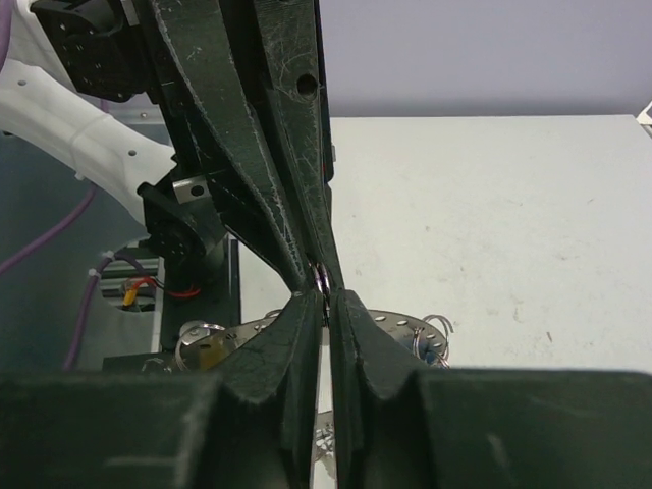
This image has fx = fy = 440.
closest to cam between point (x=156, y=43) and point (x=128, y=230)?
Point (x=156, y=43).
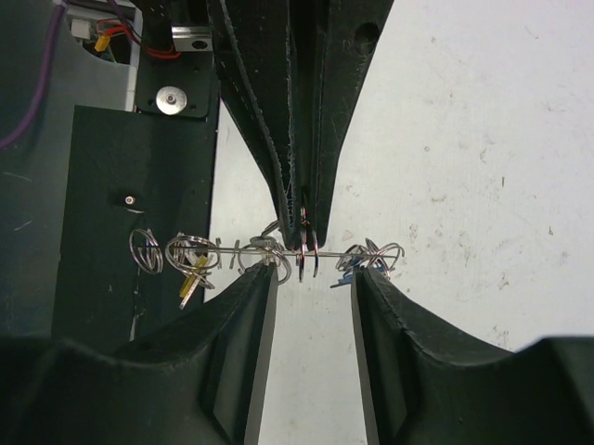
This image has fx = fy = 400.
closest to cam between point (x=164, y=31) and point (x=574, y=123)?
Point (x=164, y=31).
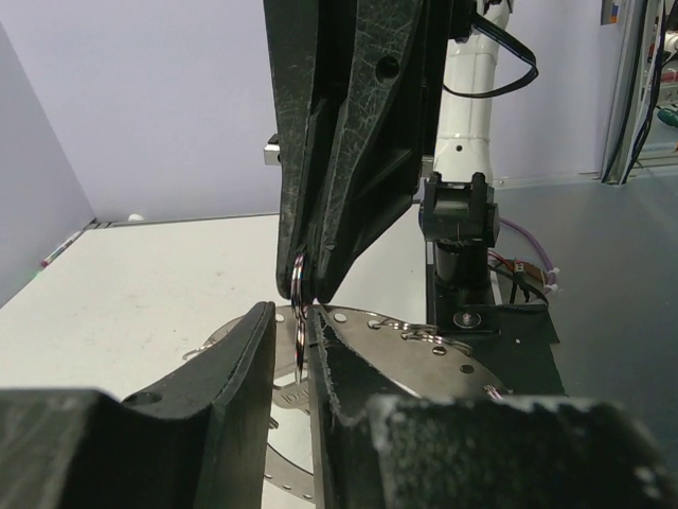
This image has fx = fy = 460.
closest to cam between point (x=399, y=79) and point (x=141, y=222)?
Point (x=399, y=79).
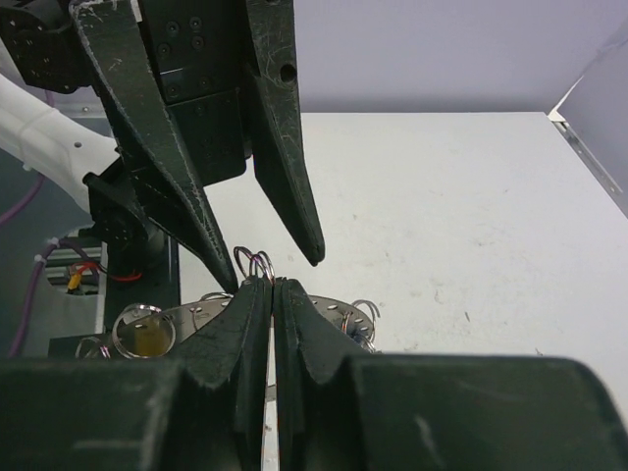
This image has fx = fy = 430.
closest to cam between point (x=236, y=193) and point (x=391, y=100)?
Point (x=236, y=193).
